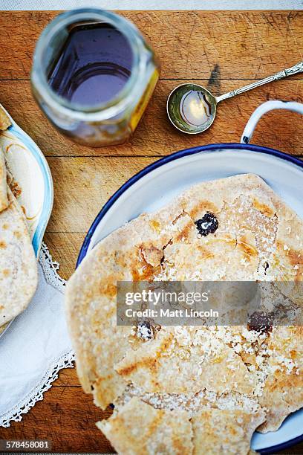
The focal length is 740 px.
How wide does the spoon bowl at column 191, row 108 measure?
3.6 cm.
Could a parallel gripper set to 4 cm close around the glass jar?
No.
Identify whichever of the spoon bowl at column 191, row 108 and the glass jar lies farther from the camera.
The spoon bowl.
